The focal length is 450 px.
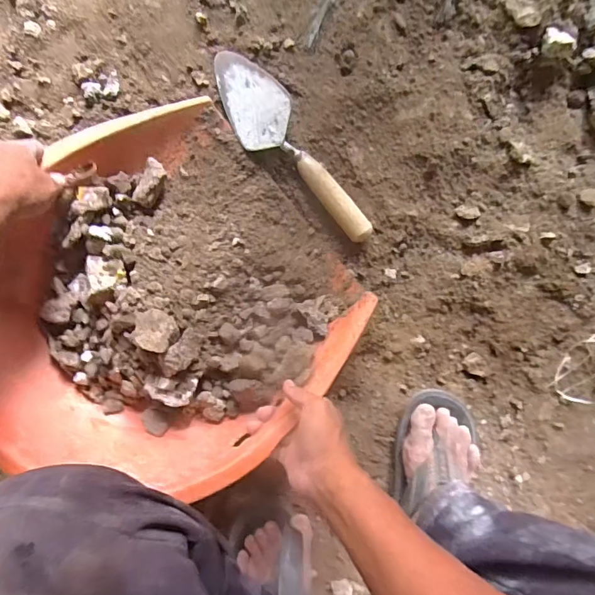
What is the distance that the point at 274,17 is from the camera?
1.864 ft

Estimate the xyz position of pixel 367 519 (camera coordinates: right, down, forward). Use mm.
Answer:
(59, 186, 375)

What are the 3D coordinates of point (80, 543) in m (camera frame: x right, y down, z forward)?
(-0.110, 0.125, 0.227)

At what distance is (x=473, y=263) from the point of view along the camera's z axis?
0.603 meters

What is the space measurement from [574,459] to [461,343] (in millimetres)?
216

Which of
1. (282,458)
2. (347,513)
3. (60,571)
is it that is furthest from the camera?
(282,458)

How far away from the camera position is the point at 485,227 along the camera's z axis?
1.952 ft

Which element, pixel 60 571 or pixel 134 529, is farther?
pixel 134 529

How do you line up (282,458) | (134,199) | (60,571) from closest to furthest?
(60,571) < (282,458) < (134,199)

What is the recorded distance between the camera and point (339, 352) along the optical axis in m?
0.546

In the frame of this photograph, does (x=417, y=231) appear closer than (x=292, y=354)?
No

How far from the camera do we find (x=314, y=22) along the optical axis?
22.18 inches

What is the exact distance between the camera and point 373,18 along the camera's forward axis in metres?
0.558

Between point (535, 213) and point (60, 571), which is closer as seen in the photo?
point (60, 571)

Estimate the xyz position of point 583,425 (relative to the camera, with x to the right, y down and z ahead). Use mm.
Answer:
(391, 175, 610)

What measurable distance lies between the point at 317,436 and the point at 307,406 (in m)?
0.034

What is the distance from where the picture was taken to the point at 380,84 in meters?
0.566

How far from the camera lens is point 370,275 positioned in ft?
1.967

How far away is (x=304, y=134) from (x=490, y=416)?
0.456 m

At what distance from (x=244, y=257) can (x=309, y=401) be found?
205 millimetres

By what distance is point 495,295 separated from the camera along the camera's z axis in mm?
612

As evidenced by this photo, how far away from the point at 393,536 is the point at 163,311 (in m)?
0.334

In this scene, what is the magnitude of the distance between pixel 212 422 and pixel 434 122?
18.69 inches
